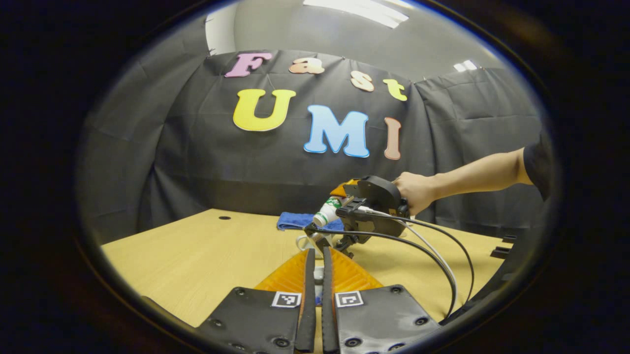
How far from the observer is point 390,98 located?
3.212 feet

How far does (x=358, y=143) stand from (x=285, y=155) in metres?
0.435

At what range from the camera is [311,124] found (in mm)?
839

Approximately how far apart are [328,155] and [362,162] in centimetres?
21.8

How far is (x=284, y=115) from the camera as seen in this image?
0.808m

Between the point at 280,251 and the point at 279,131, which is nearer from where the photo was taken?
the point at 280,251

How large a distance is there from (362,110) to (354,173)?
1.609 feet

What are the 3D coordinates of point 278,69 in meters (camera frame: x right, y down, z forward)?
(-0.264, -0.905, 0.816)

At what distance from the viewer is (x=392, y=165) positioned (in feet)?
3.079

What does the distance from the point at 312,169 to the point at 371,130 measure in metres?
0.492

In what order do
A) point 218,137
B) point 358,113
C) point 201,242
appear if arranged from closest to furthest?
point 201,242 < point 218,137 < point 358,113

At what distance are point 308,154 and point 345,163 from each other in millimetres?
214

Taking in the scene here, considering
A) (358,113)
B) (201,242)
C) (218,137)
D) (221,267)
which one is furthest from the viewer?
(358,113)

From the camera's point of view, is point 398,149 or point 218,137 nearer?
point 218,137

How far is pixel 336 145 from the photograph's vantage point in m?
0.860

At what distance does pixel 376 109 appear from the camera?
3.084 ft

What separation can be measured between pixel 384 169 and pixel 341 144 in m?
0.330

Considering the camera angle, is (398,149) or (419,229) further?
(398,149)

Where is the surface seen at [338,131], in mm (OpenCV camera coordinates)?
(135, -334, 867)

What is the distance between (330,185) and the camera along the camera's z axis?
2.786 feet

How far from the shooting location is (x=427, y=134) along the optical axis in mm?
934

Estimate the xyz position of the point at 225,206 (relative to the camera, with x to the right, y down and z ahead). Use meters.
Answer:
(-0.510, 0.156, 0.774)

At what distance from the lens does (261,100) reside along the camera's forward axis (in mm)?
782
